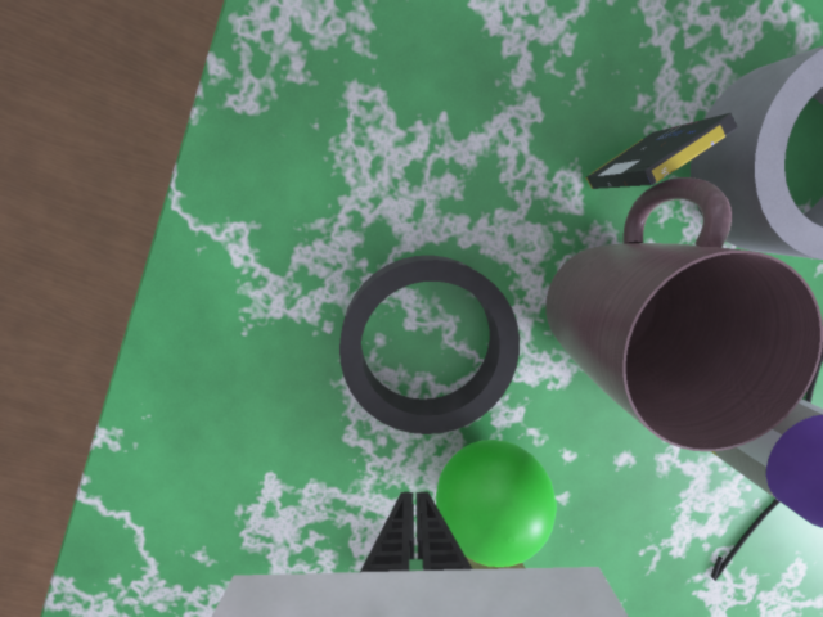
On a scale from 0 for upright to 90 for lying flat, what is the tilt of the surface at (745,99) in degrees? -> About 0 deg
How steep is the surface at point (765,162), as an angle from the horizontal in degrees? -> About 0 deg
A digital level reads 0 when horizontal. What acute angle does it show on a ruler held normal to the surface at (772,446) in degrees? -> About 1 deg
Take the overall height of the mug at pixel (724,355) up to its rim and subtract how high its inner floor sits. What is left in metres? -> About 0.102 m
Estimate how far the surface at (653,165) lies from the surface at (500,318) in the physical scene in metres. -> About 0.103 m
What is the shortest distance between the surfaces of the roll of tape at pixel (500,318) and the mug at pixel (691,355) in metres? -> About 0.021 m
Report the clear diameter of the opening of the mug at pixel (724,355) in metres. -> About 0.080 m
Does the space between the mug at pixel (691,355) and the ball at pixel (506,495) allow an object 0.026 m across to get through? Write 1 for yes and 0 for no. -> 1
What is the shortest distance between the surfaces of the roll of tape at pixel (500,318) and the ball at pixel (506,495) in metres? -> About 0.012 m
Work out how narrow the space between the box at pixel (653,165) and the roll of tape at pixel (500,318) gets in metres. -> About 0.078 m
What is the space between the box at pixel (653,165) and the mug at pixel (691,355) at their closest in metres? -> About 0.005 m
